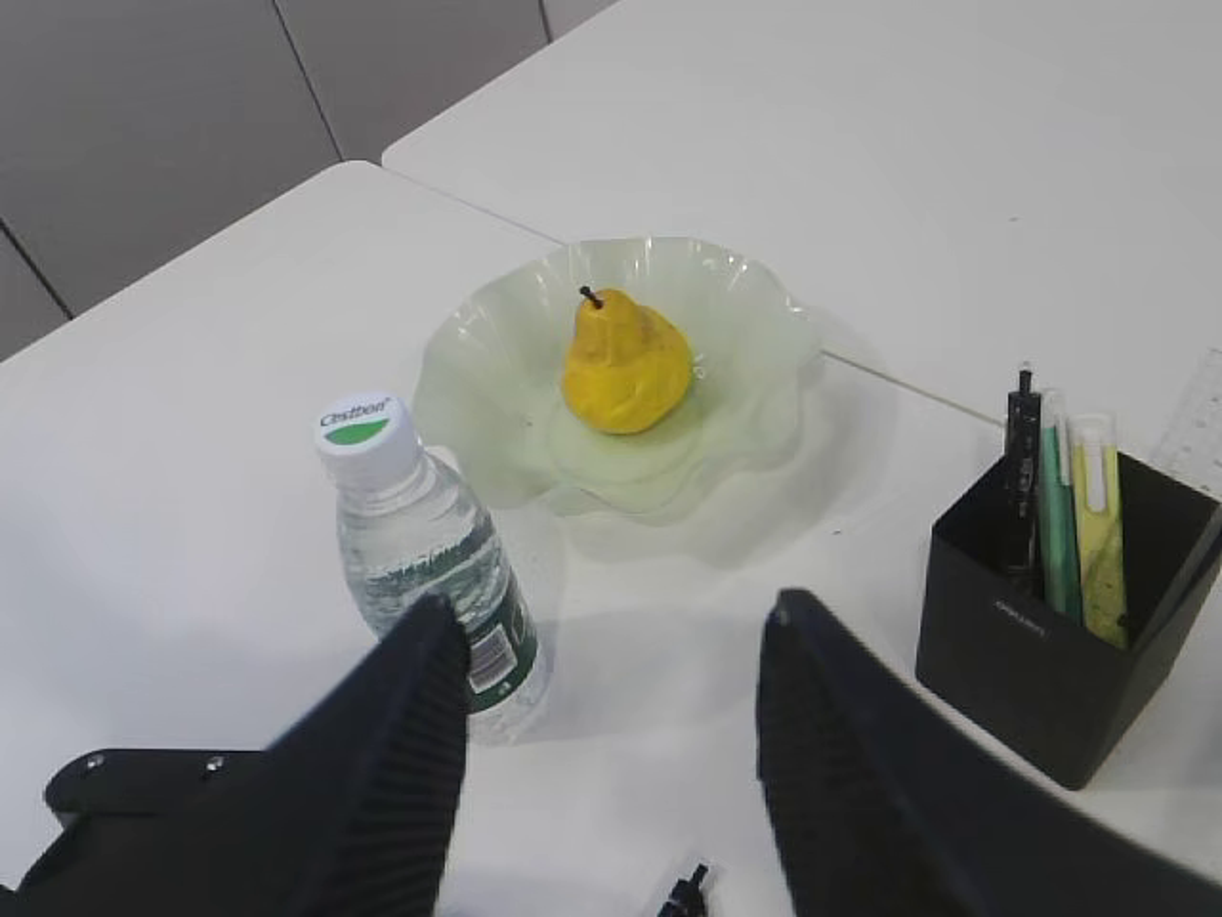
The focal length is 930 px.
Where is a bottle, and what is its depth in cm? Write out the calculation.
Position in the image: (417, 535)
Edge pixels: (356, 600), (498, 539)
Size in pixels = sqrt((498 - 356)**2 + (600 - 539)**2) = 155 px
Actual size ~ 5.6 cm
Depth = focal length * actual size / size in pixels = 930 * 5.6 / 155 = 33.6 cm
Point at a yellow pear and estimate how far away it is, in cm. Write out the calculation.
Position in the image: (631, 358)
Edge pixels: (614, 432), (641, 307)
Size in pixels = sqrt((641 - 614)**2 + (432 - 307)**2) = 128 px
Actual size ~ 7.0 cm
Depth = focal length * actual size / size in pixels = 930 * 7.0 / 128 = 50.9 cm
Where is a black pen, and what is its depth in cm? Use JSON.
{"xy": [1024, 402], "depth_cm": 34.0}
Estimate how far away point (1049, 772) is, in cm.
36.4
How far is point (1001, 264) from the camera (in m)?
0.591
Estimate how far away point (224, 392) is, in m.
0.634
